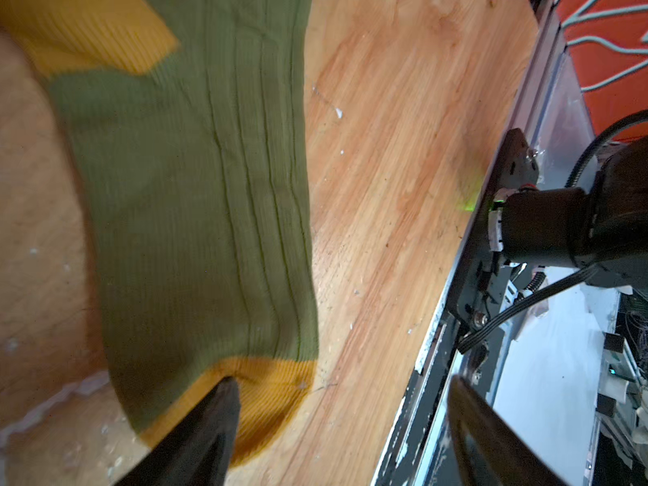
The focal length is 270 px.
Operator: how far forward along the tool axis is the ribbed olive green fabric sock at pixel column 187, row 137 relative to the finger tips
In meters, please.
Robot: 0.059 m.
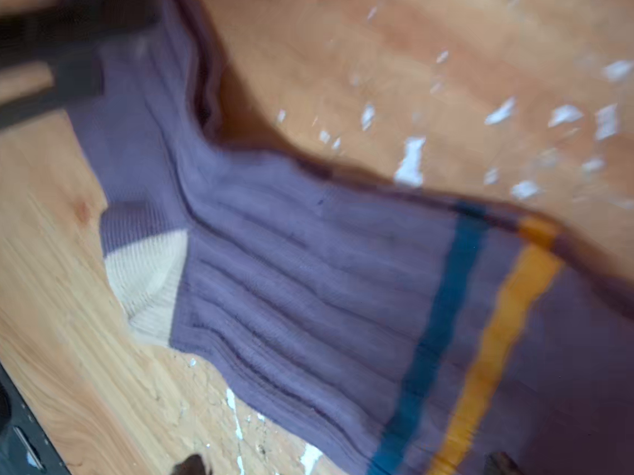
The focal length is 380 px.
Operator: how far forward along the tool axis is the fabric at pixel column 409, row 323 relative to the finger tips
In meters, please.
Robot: 0.039 m.
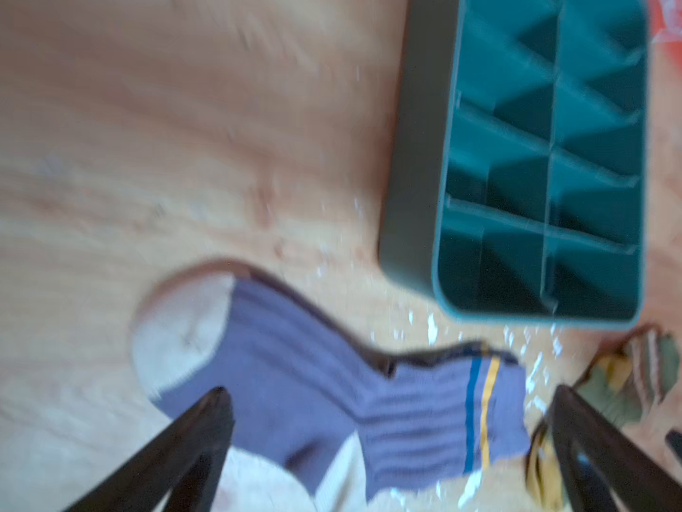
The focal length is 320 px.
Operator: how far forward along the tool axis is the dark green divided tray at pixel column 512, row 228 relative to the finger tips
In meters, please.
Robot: 0.164 m.
